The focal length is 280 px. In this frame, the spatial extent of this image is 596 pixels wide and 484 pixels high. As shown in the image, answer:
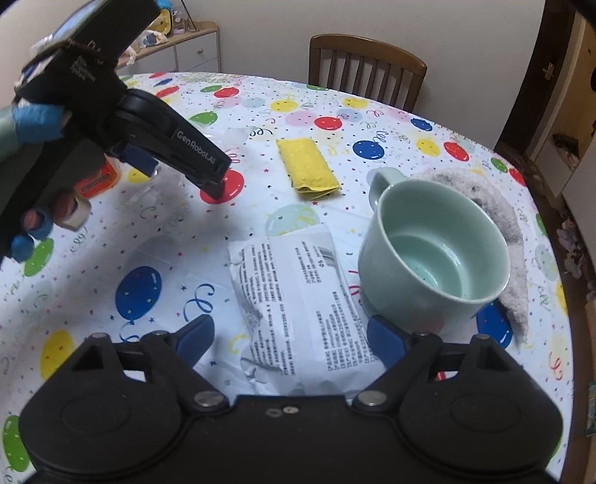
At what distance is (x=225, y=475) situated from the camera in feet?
0.115

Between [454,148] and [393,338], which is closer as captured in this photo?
[393,338]

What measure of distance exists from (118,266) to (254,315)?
13.6 cm

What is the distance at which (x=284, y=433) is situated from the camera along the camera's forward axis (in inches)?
1.83

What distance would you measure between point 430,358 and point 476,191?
0.544 ft

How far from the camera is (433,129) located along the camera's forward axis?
371mm

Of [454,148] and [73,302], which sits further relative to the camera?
[454,148]

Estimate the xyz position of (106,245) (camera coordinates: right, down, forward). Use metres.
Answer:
(-0.165, -0.008, 0.206)

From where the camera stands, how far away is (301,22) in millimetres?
807

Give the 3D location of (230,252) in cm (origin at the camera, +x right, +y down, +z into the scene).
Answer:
(-4.7, -0.1, 20.7)

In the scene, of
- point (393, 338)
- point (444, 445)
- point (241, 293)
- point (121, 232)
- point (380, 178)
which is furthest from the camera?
point (121, 232)

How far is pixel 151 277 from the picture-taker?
0.191m

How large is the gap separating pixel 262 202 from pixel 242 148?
0.310 feet

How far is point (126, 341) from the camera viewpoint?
6.23 inches

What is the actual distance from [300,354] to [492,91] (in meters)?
1.202

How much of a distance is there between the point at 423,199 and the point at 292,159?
0.472ft

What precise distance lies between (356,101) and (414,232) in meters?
0.319

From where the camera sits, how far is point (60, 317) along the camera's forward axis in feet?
0.527

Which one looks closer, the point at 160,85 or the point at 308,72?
the point at 160,85

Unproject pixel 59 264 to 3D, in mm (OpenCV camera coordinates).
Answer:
(-215, 9, 189)

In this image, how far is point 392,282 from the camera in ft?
0.424

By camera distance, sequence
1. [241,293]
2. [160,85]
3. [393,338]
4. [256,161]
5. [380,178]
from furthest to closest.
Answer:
1. [160,85]
2. [256,161]
3. [380,178]
4. [241,293]
5. [393,338]

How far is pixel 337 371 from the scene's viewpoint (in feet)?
0.392
